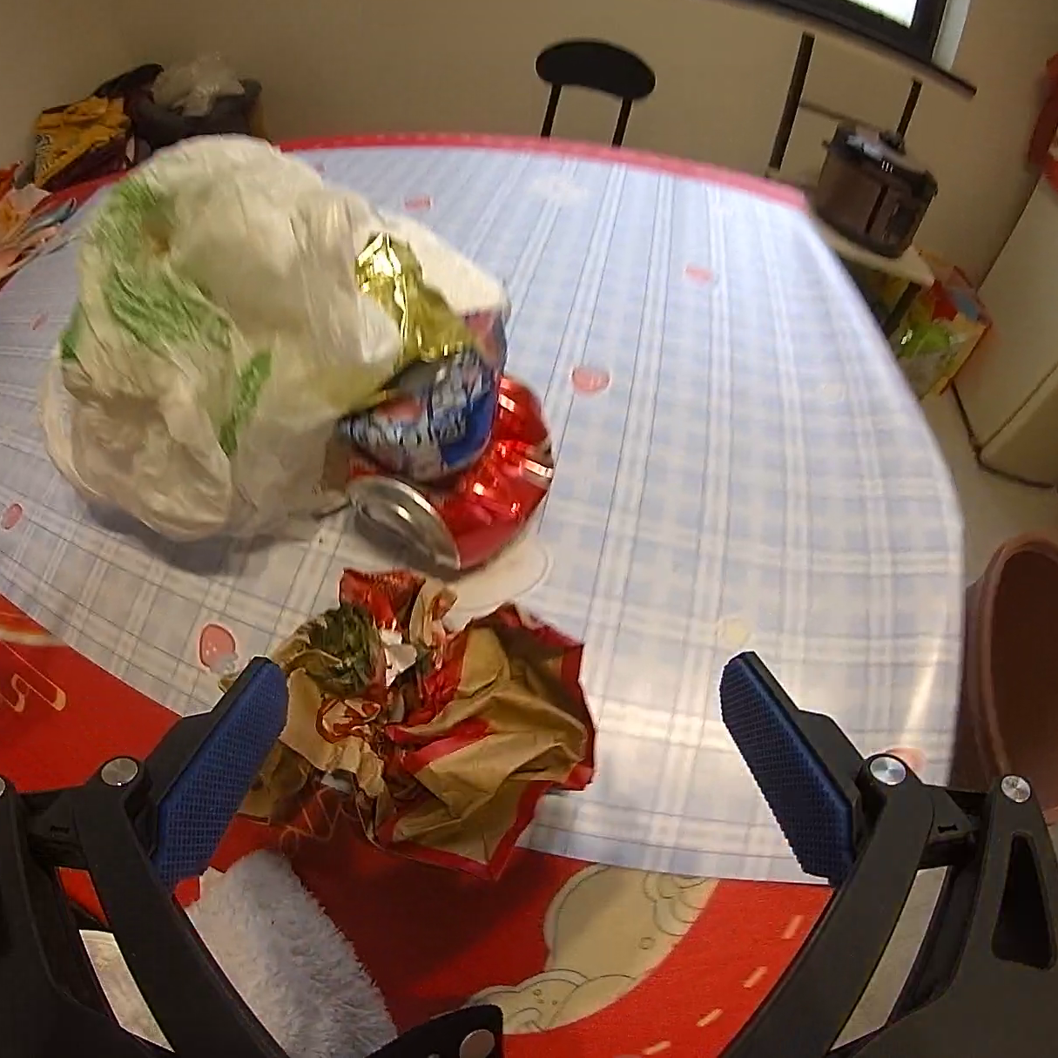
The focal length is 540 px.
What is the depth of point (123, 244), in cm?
17.2
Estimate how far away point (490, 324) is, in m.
0.271
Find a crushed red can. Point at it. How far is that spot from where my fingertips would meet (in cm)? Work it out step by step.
Where the fingertips would meet: at (504, 651), depth ≈ 12.9 cm
Crushed red can: at (456, 521), depth ≈ 24.5 cm
Ahead = object depth - fingertip depth = 24.5 - 12.9 = 11.6 cm
Right of the fingertips ≈ -2.1 cm
Down from the fingertips ≈ -2.9 cm
Total distance = √(ahead² + right² + down²) = √(11.6² + (-2.1)² + (-2.9)²) = 12.1 cm
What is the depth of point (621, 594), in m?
0.267
